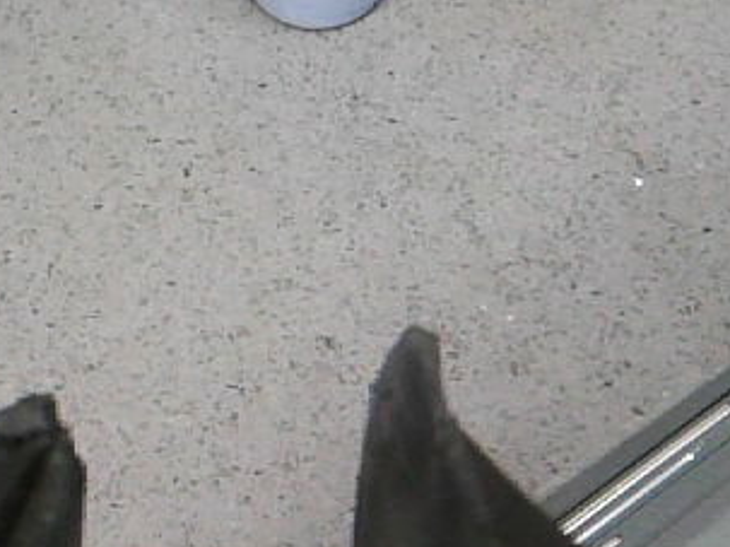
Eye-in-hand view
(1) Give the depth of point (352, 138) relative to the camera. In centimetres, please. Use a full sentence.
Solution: The distance between the lens and point (352, 138) is 42.0 centimetres.
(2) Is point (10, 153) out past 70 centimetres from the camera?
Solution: no
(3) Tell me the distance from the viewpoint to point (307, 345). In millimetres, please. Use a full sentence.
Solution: The camera is separated from point (307, 345) by 380 millimetres.
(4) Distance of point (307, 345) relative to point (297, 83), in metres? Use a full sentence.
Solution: The distance from point (297, 83) to point (307, 345) is 0.106 metres.
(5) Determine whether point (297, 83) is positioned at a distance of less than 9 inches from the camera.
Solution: no
